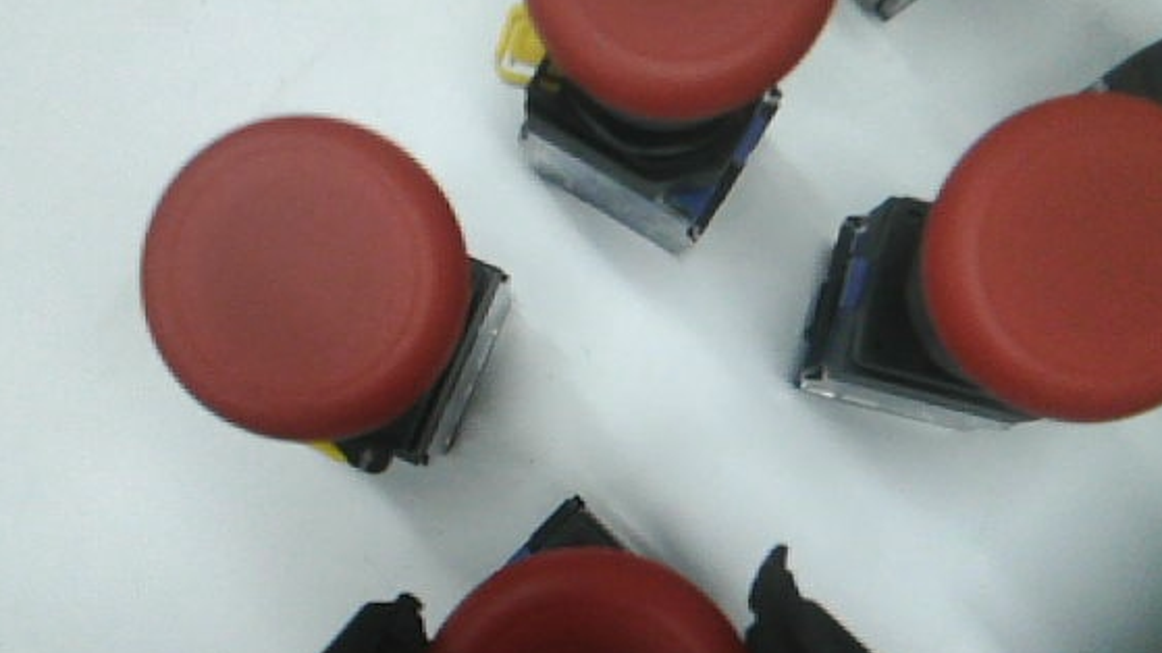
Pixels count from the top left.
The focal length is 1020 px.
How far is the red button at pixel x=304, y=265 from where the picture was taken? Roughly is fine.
12 cm.
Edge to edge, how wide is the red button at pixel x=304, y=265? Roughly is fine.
4 cm.
